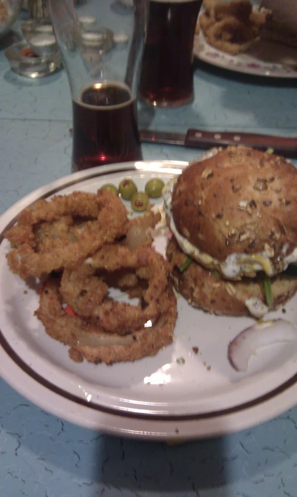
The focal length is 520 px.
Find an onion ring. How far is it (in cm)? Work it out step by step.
Pixel: (95, 333)
Endpoints: (38, 318), (171, 339)
Size in pixels = sqrt((171 - 38)^2 + (339 - 318)^2) = 135 px
Actual size ≈ 9.4 cm
Depth = focal length * actual size / size in pixels = 520 * 9.4 / 135 = 36.2 cm
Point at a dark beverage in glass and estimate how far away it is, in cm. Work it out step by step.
Pixel: (104, 126)
Endpoints: (100, 164), (110, 82)
Size in pixels = sqrt((110 - 100)^2 + (164 - 82)^2) = 83 px
Actual size ≈ 7.7 cm
Depth = focal length * actual size / size in pixels = 520 * 7.7 / 83 = 48.2 cm
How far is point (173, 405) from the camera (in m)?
0.325
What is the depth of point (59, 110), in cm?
66.4
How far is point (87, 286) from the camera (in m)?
0.374
